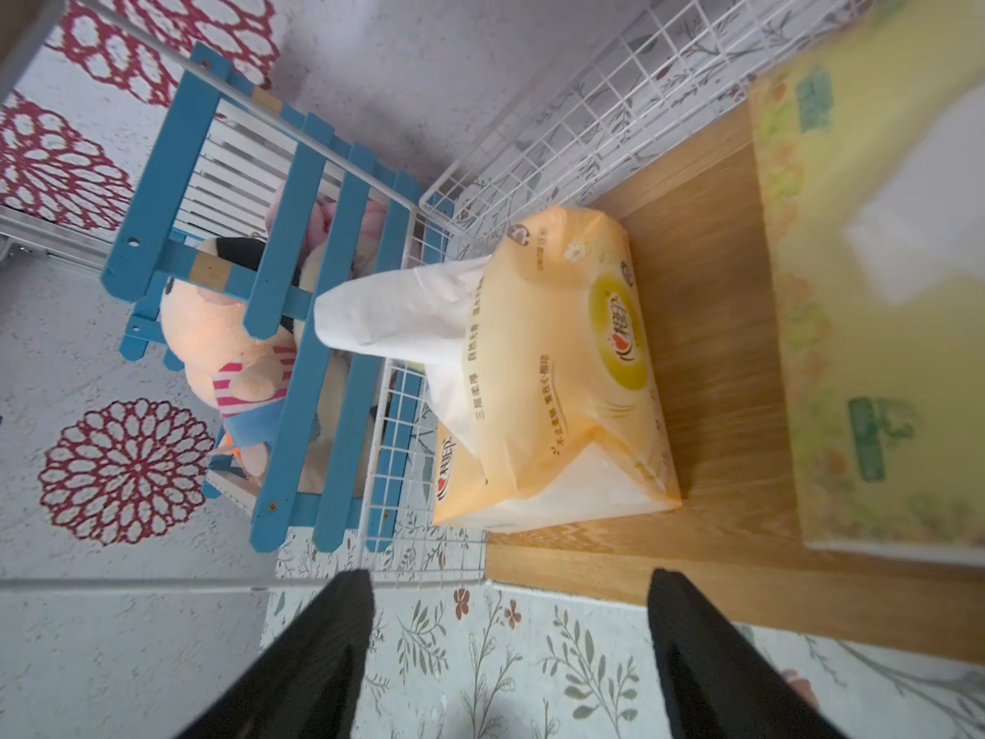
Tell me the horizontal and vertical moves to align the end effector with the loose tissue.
left by 59 millimetres / up by 23 millimetres

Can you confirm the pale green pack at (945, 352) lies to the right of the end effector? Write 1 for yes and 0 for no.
1

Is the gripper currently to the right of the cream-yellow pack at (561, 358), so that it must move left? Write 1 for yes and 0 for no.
0

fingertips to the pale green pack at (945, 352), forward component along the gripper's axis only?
approx. 5 millimetres

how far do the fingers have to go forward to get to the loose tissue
approx. 115 millimetres

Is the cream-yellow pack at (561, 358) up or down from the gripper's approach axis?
up

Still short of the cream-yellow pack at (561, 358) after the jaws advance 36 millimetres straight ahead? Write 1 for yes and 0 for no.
1

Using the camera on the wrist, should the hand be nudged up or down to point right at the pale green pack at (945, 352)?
up

